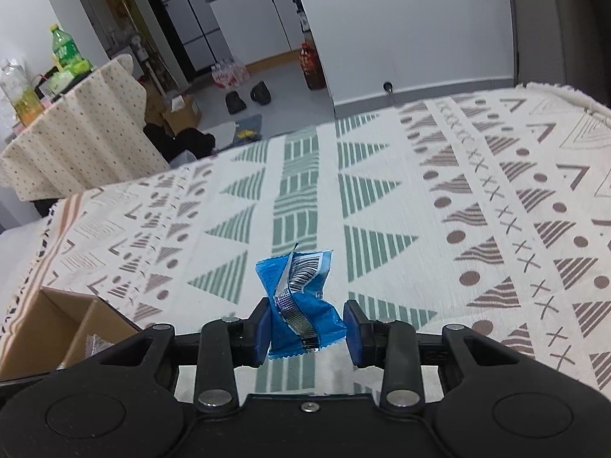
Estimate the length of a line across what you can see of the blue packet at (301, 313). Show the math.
Actual span ≈ 4.6 cm
Endpoints: (290, 252), (309, 351)
Span in pixels = sqrt((309 - 290)^2 + (351 - 252)^2) = 101 px
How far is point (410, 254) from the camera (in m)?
0.284
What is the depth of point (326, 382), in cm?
22.6
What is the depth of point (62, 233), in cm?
59.5
